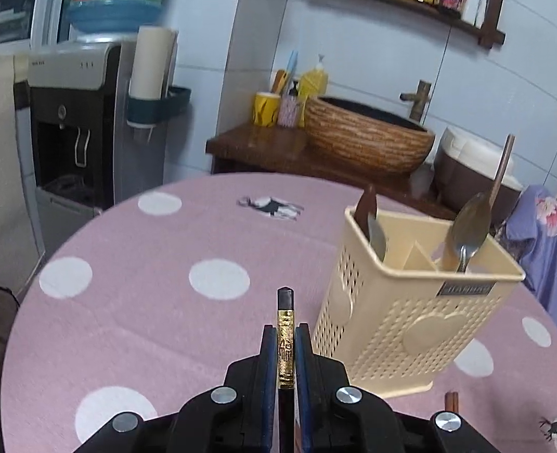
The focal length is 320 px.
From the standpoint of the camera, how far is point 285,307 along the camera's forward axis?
131 mm

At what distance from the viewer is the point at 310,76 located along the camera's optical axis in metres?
1.018

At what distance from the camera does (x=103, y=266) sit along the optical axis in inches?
13.13

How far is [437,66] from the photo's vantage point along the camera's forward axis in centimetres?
93.5

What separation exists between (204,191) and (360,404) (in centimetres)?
50.5

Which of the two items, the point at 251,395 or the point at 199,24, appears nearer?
the point at 251,395

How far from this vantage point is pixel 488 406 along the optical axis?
24.7 cm

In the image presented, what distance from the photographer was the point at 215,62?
2.501ft

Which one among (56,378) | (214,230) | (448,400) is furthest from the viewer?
(214,230)

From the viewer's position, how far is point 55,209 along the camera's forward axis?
0.754 meters

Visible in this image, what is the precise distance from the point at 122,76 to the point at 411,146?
2.308 feet

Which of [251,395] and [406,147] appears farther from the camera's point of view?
[406,147]

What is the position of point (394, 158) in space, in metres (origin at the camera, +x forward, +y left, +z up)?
(0.749, -0.289, 0.175)

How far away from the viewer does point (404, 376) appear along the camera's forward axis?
0.784ft

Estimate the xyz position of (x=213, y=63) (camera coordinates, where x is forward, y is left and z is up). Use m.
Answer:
(0.765, 0.174, 0.439)

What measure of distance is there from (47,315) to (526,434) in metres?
0.528

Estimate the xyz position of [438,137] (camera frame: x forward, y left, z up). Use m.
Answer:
(1.048, -0.586, 0.339)

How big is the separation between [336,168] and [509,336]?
0.550 meters

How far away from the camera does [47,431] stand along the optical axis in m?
0.159

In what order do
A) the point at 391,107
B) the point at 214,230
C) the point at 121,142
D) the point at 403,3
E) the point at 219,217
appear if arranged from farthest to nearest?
the point at 391,107
the point at 403,3
the point at 121,142
the point at 219,217
the point at 214,230

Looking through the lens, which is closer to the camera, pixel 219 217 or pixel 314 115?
pixel 219 217

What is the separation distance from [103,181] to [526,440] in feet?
2.976

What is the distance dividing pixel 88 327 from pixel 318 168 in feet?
2.025
